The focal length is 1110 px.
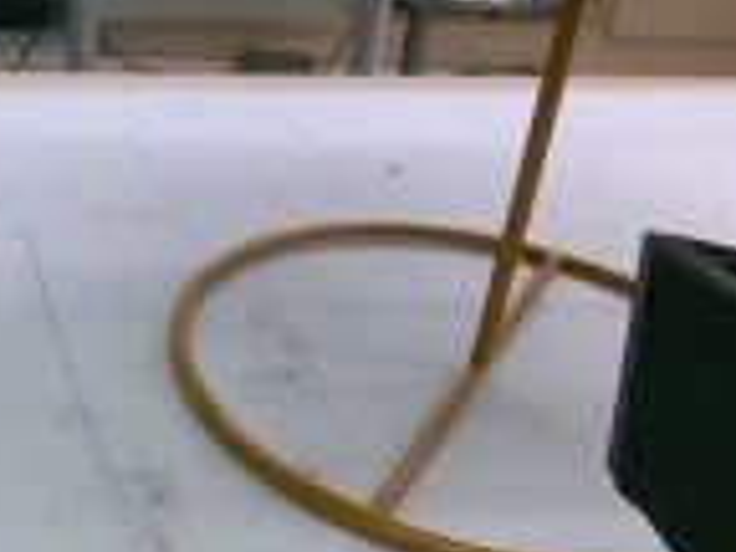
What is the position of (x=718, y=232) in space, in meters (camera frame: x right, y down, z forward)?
(0.115, -0.015, 0.414)

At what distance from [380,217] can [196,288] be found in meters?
0.095

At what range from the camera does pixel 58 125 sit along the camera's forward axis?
41.6 centimetres

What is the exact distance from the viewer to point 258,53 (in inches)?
108.07

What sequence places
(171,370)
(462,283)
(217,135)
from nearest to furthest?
(171,370), (462,283), (217,135)

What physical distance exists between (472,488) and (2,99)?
0.272 m

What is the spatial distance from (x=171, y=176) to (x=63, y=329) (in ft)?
0.384

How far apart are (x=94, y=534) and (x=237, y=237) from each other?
0.488 ft

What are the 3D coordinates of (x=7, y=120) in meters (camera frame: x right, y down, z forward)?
(-0.138, -0.060, 0.411)

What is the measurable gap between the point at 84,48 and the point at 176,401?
5.566 ft

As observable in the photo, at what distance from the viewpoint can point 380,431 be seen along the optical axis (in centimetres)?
26.6

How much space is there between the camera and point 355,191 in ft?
1.309

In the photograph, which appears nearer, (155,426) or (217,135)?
(155,426)

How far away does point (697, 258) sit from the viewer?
0.341ft

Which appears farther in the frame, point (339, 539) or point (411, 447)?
point (411, 447)

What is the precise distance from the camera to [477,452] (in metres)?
0.266

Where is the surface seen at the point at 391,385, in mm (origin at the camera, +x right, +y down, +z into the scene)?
(4, 27, 285)

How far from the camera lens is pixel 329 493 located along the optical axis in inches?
9.22

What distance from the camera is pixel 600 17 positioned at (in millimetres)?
3061

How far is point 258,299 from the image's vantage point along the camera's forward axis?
1.026 ft

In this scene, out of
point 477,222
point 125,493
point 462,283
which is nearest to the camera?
point 125,493

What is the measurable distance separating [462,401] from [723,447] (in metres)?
0.185

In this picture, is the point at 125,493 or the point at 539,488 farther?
the point at 539,488
